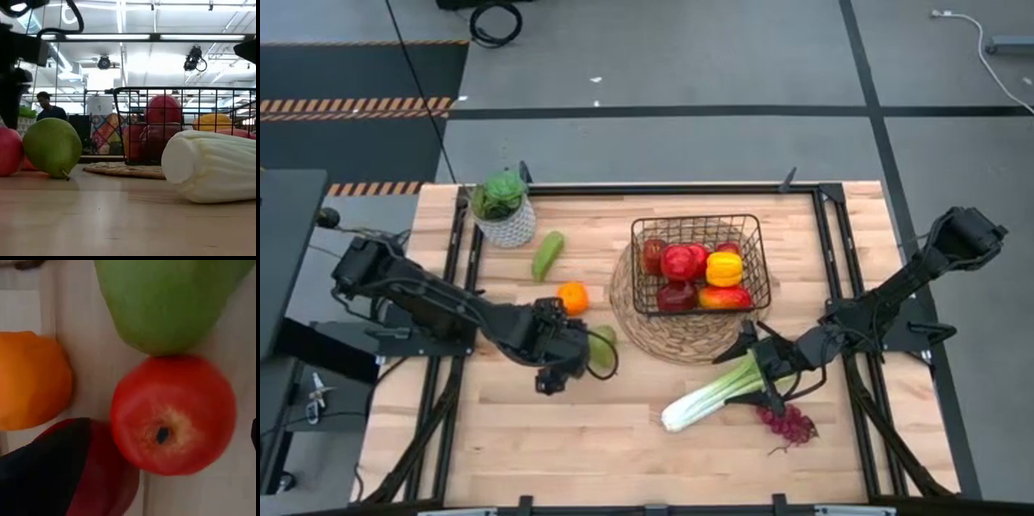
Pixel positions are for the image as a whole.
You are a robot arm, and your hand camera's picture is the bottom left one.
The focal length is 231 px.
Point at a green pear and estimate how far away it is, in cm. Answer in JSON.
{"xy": [166, 302], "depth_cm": 9.3}
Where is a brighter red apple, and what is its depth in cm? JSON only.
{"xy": [173, 412], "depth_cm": 10.9}
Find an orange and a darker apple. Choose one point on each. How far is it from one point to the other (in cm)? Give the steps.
Orange: at (13, 381), depth: about 13.5 cm
Darker apple: at (106, 474), depth: about 13.4 cm
Offset in the image plane: about 7.8 cm
Depth offset = 13.5 - 13.4 = 0.1 cm
Straight-line distance = sqrt(offset in the image plane^2 + depth offset^2) = sqrt(7.8^2 + 0.1^2) = 7.8 cm
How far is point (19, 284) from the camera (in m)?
0.182
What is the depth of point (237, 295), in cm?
15.3
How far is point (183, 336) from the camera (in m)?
0.106
